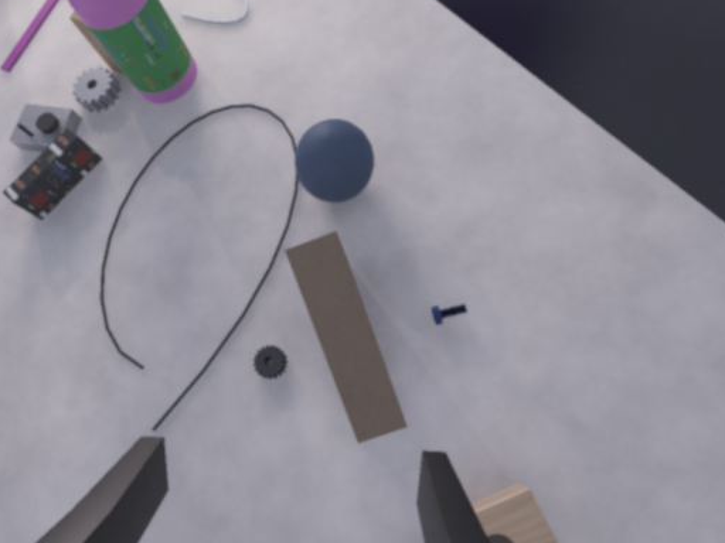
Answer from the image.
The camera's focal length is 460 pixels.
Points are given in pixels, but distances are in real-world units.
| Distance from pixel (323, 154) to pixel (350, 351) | 6.0 inches |
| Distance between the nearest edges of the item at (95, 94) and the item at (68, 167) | 1.8 inches |
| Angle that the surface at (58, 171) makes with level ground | 90° |
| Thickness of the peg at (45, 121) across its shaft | 0.9 inches |
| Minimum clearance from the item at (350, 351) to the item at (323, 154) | 1.8 inches |
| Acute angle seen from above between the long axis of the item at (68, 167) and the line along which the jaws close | 50° |
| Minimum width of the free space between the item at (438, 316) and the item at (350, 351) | 1.9 inches |
